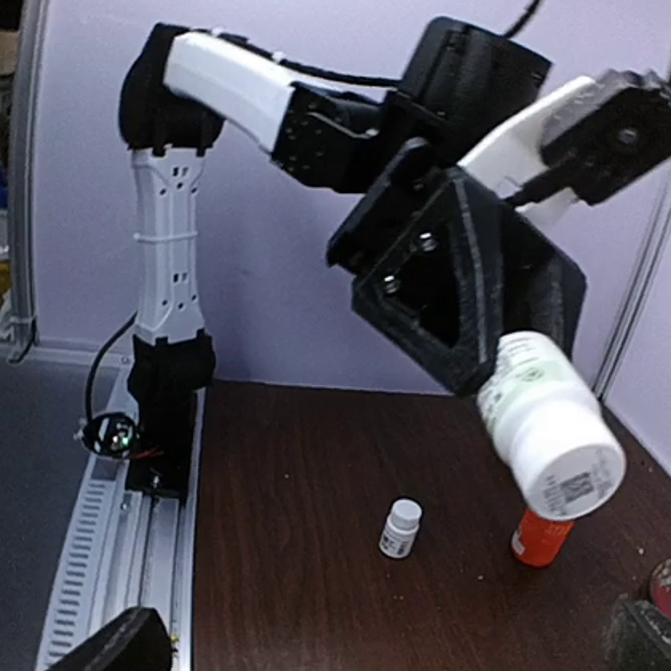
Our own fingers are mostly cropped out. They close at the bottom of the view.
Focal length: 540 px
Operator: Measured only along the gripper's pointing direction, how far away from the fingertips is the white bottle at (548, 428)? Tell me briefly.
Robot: About 4.2 centimeters, forward only.
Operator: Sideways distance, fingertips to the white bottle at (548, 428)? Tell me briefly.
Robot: Something like 3.8 centimeters right.
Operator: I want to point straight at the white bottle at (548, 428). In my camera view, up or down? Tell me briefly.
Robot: Up, toward the white bottle at (548, 428).
